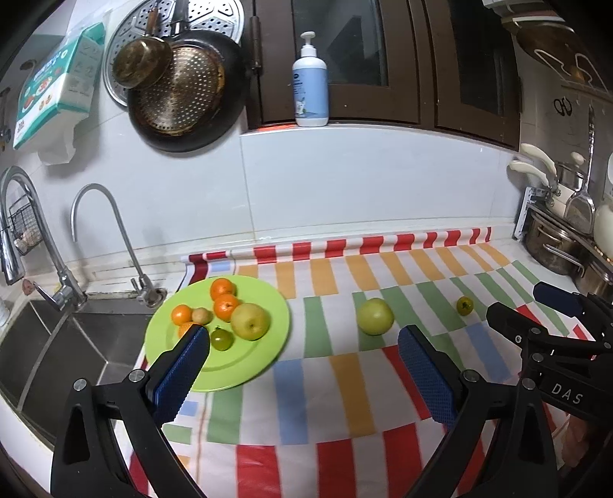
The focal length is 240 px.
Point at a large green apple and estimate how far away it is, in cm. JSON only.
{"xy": [376, 316], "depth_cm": 27.8}
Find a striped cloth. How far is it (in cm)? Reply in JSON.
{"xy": [337, 383], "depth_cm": 24.3}
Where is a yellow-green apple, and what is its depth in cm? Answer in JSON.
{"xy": [250, 321], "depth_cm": 28.0}
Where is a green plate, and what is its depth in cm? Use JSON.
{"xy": [264, 352], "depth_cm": 27.0}
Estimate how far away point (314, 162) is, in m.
0.390
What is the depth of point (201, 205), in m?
0.411
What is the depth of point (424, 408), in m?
0.196
